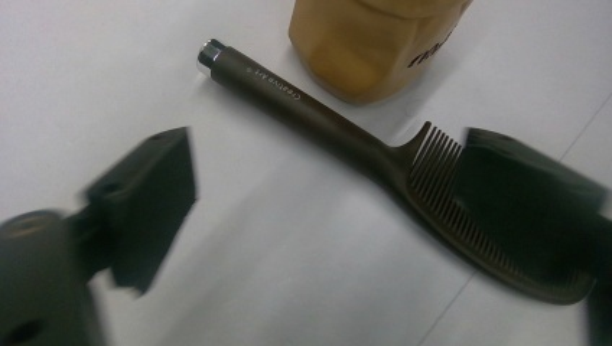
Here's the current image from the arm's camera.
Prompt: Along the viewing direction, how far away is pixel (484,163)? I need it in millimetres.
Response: Roughly 82 mm.

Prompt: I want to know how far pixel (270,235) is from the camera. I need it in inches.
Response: It's roughly 5.7 in from the lens.

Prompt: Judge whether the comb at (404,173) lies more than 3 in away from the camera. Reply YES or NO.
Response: YES

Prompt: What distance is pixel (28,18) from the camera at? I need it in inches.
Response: Depth: 6.6 in.

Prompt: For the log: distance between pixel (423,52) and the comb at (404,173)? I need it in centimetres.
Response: Around 5.5 cm, point to point.

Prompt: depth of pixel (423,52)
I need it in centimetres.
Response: It's 13.7 cm away.

